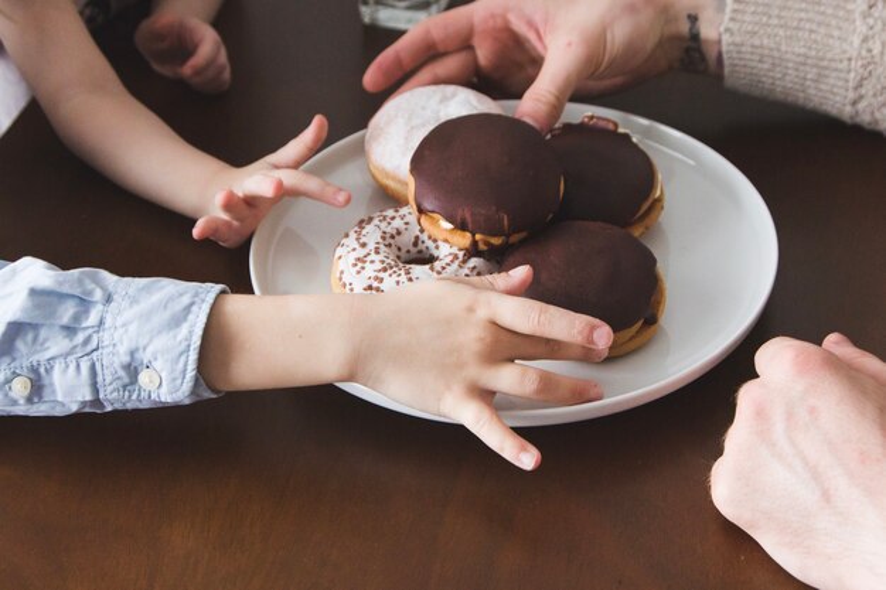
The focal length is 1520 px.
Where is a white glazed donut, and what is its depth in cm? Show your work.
Location: (398, 255)
Edges: (336, 255), (497, 265)
Size in pixels = √((497 - 336)² + (265 - 255)²) = 161 px
Physical size ≈ 8.2 cm
Depth = focal length · physical size / size in pixels = 1520 · 8.2 / 161 = 77.4 cm
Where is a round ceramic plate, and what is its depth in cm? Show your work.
Location: (682, 241)
Edges: (254, 245), (772, 279)
Size in pixels = √((772 - 254)² + (279 - 245)²) = 519 px
Physical size ≈ 27.4 cm
Depth = focal length · physical size / size in pixels = 1520 · 27.4 / 519 = 80.2 cm
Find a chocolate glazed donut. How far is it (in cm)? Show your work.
Location: (596, 278)
Edges: (527, 239), (661, 314)
Size in pixels = √((661 - 527)² + (314 - 239)²) = 154 px
Physical size ≈ 7.4 cm
Depth = focal length · physical size / size in pixels = 1520 · 7.4 / 154 = 73.0 cm
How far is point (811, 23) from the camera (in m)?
0.890
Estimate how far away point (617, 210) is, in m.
0.789
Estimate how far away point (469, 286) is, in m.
0.700
